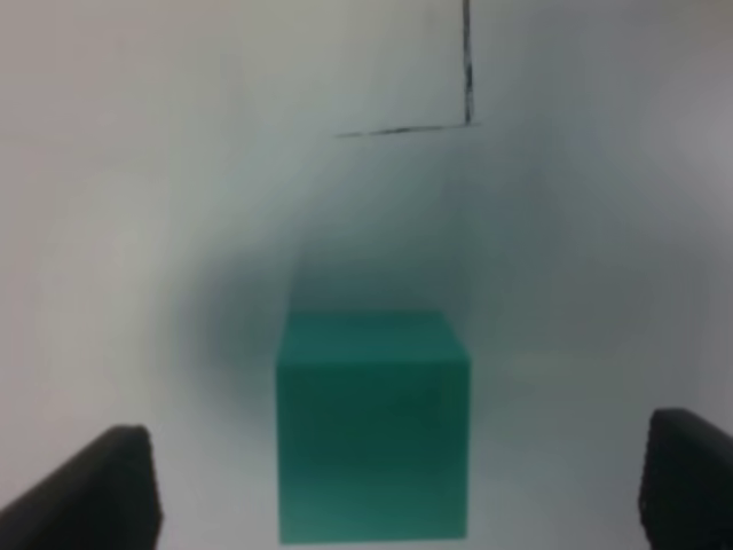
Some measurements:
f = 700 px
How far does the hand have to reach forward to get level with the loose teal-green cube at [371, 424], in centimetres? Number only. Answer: 1.7
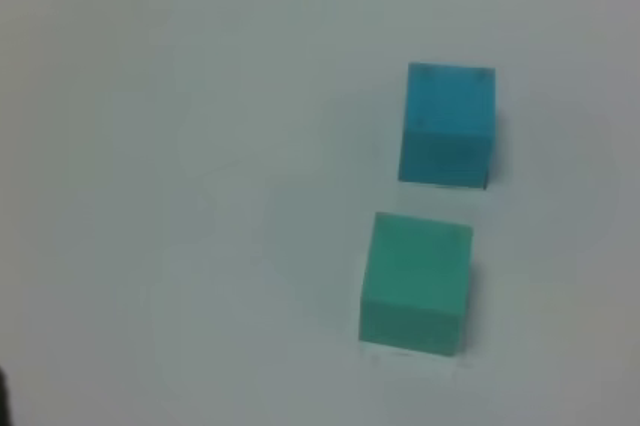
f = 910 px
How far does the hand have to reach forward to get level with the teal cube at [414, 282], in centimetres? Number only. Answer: 21.2
